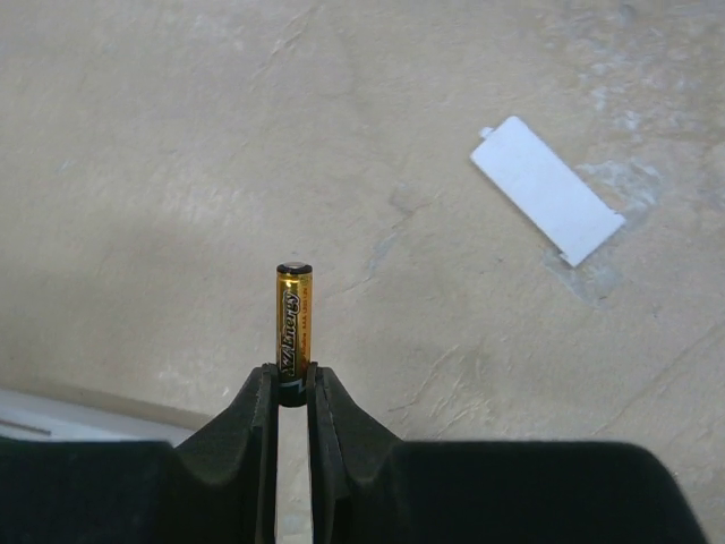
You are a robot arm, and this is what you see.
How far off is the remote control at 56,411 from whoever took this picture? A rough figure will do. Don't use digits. Twenty-two centimetres.
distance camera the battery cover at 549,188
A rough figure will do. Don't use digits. Nineteen centimetres.
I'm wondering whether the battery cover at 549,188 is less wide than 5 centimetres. Yep.
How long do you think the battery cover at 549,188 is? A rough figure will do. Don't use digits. Six centimetres.
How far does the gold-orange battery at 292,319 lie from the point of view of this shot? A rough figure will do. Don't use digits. Fourteen centimetres.
